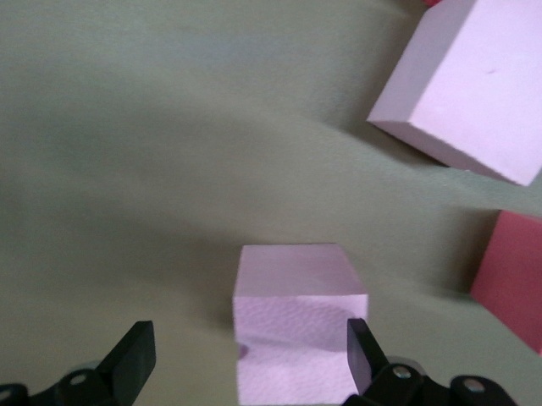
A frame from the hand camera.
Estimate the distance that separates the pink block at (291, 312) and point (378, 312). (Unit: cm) About 9.9 centimeters apart.
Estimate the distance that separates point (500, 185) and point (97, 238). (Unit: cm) About 24.5 centimeters apart.
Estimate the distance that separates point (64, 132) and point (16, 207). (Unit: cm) About 5.8 centimeters apart.
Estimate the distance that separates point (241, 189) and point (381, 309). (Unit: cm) About 12.0 centimeters apart.
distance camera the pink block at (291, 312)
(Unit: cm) It's roughly 13.8 centimeters from the lens.
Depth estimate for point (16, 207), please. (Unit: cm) Point (16, 207) sits about 19.7 centimeters away.
